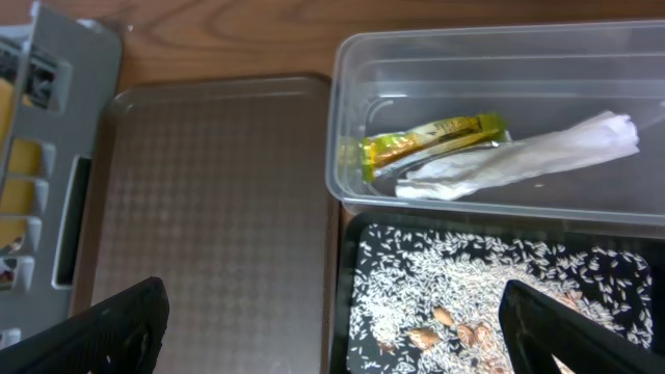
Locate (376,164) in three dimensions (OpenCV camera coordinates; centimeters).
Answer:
(4.6, -2.0, 32.4)

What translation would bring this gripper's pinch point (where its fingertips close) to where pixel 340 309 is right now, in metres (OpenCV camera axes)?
(0.011, 0.084, 0.229)

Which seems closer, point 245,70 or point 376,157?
point 376,157

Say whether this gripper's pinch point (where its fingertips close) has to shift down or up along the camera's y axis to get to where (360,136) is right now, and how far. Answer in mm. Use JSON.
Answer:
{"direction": "up", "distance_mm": 81}

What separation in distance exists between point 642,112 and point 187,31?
490mm

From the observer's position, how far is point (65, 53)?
366 millimetres

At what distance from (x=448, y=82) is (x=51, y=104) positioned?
0.41m

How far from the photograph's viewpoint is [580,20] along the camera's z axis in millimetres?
326

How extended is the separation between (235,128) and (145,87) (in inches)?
5.21

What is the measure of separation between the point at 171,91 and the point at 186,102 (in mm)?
22

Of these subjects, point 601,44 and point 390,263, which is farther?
point 390,263

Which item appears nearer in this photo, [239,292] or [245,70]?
[239,292]

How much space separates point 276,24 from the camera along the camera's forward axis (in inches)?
15.56

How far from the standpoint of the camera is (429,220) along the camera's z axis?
0.31 meters

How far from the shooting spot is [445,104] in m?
0.33

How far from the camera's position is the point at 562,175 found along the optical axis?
302 millimetres

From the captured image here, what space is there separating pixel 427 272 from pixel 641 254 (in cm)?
17.7

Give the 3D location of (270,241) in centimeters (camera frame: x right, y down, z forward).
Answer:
(-6.1, 5.9, 35.3)

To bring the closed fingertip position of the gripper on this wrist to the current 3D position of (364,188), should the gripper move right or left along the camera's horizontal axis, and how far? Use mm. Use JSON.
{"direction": "right", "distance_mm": 33}

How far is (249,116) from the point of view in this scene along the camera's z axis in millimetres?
379

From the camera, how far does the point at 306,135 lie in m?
0.36

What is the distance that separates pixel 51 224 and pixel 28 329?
0.11 metres

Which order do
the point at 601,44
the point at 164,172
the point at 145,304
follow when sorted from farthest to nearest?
the point at 164,172 > the point at 601,44 > the point at 145,304

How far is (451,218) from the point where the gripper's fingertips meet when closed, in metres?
0.23

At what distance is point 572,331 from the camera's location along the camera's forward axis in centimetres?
6.8

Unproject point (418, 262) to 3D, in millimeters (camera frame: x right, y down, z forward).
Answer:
(84, 73, 319)

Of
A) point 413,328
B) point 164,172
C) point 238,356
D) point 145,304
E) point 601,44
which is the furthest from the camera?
point 164,172
